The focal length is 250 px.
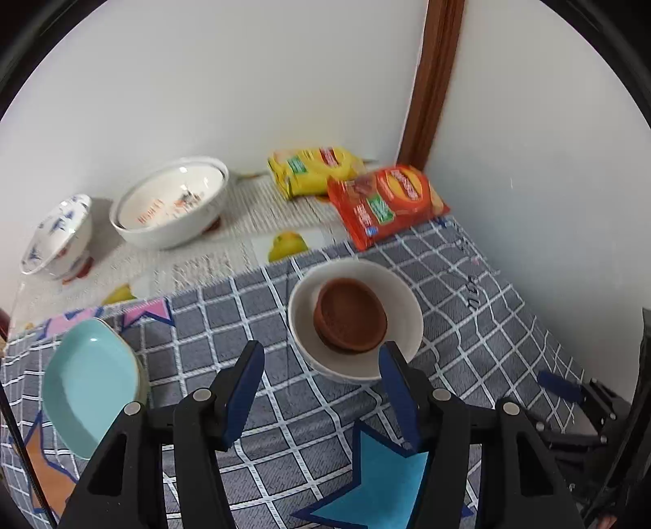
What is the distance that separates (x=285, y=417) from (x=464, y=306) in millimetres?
246

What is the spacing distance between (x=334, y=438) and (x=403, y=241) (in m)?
0.288

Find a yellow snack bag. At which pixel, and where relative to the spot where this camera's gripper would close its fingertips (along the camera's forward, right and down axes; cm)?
(313,169), offset (25.3, -1.3, -22.3)

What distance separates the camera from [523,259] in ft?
1.259

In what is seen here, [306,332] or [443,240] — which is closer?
[306,332]

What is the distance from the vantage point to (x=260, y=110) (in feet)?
1.202

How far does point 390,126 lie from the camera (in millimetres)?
499

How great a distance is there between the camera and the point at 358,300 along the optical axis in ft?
0.786

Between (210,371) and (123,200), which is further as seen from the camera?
(123,200)

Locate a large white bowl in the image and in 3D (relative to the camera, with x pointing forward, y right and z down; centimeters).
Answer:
(170, 204), at (36.1, -26.2, -13.7)

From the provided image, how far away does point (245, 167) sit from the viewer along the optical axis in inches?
17.30

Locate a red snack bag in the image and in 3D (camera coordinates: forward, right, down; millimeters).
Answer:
(387, 204), at (336, 94, -113)

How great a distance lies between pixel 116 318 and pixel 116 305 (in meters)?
0.018

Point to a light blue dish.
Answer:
[88, 382]

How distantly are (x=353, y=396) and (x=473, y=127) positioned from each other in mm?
546

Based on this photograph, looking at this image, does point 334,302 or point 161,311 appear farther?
point 161,311

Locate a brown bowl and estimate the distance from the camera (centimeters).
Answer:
[349, 315], 22.9 centimeters

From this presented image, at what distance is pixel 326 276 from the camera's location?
247 mm

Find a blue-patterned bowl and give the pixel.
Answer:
(57, 234)

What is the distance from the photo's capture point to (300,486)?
6.52 inches

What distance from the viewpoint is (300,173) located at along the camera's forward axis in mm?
369

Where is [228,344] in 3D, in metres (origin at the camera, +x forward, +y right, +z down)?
(0.244, -0.097, 0.064)

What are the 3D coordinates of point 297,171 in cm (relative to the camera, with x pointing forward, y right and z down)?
(36.8, -3.8, -17.8)
